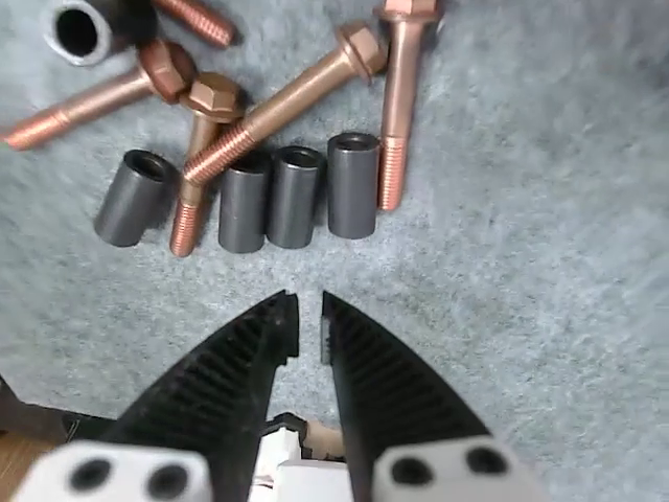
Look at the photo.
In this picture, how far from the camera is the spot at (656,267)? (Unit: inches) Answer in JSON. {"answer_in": 7.4}
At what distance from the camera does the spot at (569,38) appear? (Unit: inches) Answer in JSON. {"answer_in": 5.6}
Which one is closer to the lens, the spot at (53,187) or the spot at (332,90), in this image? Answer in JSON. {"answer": "spot at (332,90)"}
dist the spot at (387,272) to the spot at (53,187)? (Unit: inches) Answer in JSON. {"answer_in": 5.2}
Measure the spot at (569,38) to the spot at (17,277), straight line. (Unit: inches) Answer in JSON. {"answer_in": 9.0}
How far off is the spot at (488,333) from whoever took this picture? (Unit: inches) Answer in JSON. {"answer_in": 8.3}
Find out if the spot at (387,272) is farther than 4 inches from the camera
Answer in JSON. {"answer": true}
